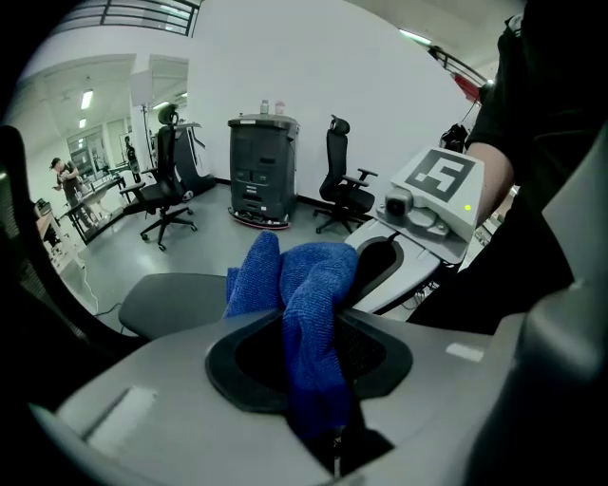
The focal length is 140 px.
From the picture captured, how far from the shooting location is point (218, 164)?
1965 mm

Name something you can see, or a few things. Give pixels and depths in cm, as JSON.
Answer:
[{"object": "cloth", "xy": [306, 289], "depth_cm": 8.5}, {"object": "dark cabinet", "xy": [261, 166], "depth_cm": 111.8}]

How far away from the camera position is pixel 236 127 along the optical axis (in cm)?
93.7

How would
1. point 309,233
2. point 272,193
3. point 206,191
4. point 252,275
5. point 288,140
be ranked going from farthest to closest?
point 206,191 > point 309,233 > point 272,193 > point 288,140 > point 252,275

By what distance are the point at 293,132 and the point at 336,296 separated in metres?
1.361

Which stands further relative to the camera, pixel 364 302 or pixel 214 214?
pixel 214 214

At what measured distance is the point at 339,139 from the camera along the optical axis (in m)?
1.244

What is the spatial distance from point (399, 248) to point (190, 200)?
2530mm

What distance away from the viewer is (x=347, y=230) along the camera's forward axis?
5.631ft

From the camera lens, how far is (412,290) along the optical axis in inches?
4.07

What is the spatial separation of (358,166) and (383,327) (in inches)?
73.62

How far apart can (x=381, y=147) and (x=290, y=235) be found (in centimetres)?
146.0

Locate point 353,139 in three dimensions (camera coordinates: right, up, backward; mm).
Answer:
(529, 1164, -1422)

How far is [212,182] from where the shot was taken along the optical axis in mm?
2086

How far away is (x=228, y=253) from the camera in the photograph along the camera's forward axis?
1.203 m

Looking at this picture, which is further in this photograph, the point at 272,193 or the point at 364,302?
the point at 272,193

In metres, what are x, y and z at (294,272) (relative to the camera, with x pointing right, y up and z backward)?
(-0.010, -0.025, -0.106)

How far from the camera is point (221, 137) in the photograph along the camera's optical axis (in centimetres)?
168.9
